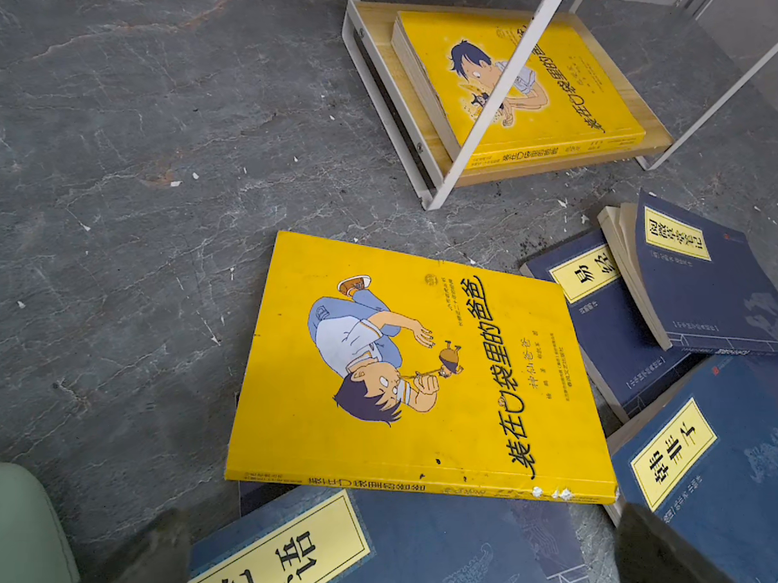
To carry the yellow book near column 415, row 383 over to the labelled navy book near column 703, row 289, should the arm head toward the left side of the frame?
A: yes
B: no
B
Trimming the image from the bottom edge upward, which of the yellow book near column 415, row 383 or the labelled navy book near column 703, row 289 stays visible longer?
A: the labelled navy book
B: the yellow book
A
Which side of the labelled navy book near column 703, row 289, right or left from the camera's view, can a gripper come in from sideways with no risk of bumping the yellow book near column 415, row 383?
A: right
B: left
A
